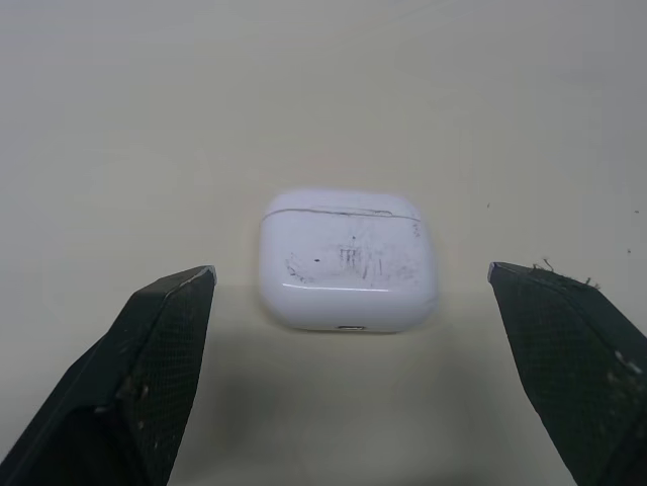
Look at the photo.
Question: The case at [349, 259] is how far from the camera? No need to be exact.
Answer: 4 in.

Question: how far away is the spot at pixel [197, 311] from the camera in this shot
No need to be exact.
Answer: It's 3 in away.

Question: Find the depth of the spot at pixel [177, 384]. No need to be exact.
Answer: Roughly 3 in.

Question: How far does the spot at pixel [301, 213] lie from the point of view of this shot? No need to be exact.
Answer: 4 in, roughly.

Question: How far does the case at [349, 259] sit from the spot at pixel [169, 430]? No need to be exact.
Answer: It comes to 2 in.

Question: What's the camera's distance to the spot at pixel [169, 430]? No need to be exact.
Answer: Its depth is about 3 in.

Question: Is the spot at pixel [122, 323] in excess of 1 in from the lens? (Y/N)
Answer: Y

